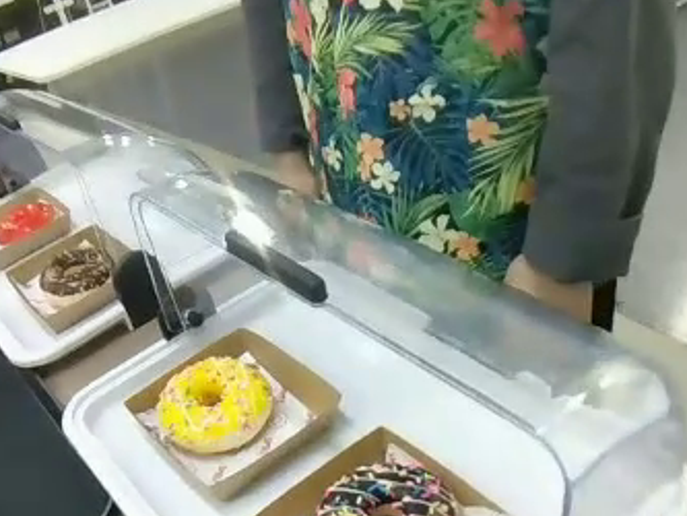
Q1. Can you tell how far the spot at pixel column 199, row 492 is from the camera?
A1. 0.542 m or so.

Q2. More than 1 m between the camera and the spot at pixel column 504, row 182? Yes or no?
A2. no

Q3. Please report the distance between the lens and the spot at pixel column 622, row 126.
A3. Depth: 0.562 m.

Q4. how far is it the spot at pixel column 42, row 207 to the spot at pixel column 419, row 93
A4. Roughly 0.563 m.

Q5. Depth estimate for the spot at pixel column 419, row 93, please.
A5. I'd say 0.647 m.

